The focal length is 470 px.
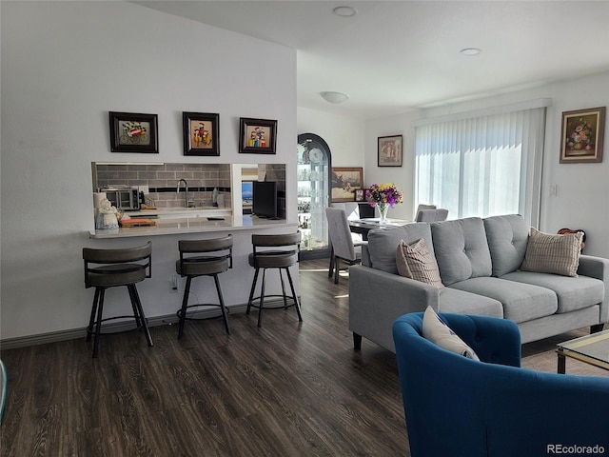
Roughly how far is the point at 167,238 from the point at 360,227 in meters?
2.50

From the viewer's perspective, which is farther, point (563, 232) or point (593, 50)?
point (563, 232)

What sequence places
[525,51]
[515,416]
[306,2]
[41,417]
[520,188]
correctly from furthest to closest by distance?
1. [520,188]
2. [525,51]
3. [306,2]
4. [41,417]
5. [515,416]

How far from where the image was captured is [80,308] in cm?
402

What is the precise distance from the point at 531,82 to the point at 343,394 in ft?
13.5

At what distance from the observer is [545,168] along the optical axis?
520 centimetres

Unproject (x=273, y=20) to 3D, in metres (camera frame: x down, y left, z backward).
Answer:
(-1.79, 0.27, -4.00)

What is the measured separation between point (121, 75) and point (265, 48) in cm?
140

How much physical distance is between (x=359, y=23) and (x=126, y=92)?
2080 millimetres

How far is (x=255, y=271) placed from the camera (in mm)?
4504

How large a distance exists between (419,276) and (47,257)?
9.92 ft

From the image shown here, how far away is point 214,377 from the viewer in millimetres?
3189

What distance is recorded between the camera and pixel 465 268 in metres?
3.75

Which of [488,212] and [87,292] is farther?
[488,212]

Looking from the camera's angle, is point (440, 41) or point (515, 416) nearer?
point (515, 416)

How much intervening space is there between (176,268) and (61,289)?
3.16 feet

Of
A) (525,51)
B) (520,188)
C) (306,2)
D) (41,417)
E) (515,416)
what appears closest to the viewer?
(515,416)

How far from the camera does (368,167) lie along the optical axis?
7.86m

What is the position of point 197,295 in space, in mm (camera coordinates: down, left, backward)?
(649, 1036, -4500)

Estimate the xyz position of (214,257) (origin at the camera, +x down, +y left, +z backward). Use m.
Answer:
(0.26, 0.81, -4.18)

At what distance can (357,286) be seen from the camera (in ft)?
11.7

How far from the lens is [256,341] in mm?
3875

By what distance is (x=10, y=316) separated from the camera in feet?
12.4
